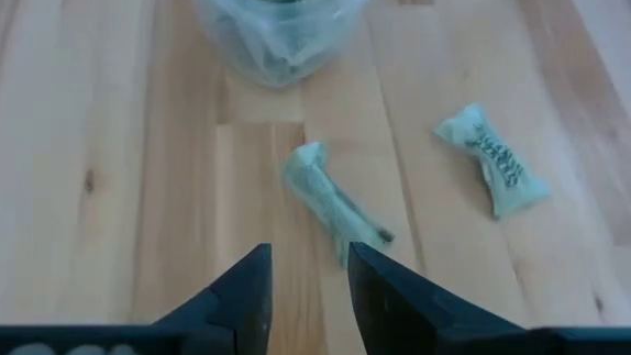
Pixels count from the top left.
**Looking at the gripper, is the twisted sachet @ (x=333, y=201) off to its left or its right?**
right

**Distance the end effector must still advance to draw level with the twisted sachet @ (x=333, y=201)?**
approx. 4.8 cm

